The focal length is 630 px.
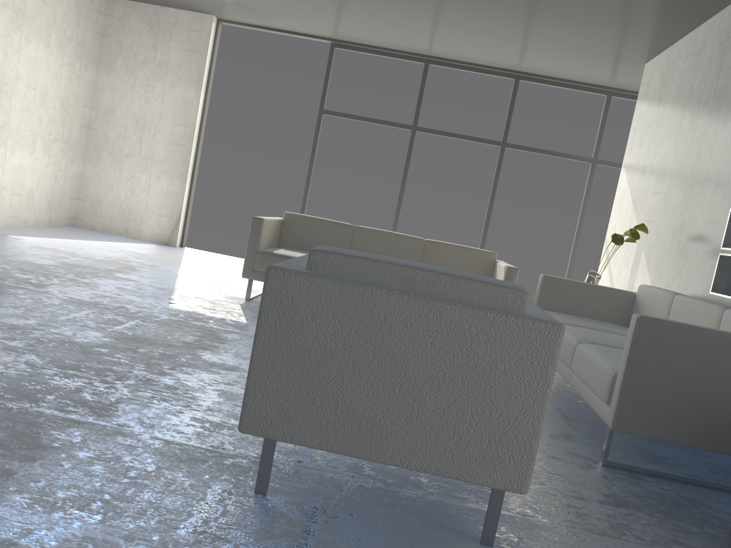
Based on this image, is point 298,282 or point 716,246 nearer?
point 298,282

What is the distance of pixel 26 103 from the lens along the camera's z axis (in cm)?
582

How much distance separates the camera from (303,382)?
5.21ft

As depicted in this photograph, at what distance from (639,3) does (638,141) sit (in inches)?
52.0

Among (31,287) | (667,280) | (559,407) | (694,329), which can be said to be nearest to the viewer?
(694,329)

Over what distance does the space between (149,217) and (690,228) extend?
531 centimetres

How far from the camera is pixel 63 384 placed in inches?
84.7

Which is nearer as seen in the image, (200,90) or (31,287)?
(31,287)

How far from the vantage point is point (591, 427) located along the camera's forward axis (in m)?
2.90

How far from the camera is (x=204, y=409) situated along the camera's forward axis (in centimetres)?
218

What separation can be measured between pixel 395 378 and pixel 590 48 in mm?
4805

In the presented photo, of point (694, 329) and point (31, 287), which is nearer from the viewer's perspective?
point (694, 329)

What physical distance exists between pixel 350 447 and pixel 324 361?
0.75 feet

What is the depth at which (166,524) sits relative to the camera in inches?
55.9

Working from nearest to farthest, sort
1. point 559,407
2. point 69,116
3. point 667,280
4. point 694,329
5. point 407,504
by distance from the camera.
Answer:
point 407,504 → point 694,329 → point 559,407 → point 667,280 → point 69,116

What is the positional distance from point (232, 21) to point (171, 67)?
814 millimetres

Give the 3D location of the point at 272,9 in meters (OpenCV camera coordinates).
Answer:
(-0.89, -2.54, 6.08)

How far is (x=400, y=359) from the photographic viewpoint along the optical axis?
156 centimetres

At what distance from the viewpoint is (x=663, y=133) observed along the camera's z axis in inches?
188

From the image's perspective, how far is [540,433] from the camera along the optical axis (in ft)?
5.08

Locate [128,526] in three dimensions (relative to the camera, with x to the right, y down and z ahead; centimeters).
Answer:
(-52, 55, 138)

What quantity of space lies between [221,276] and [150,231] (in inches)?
77.6

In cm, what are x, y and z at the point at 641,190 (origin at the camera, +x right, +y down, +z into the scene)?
(218, -66, 500)
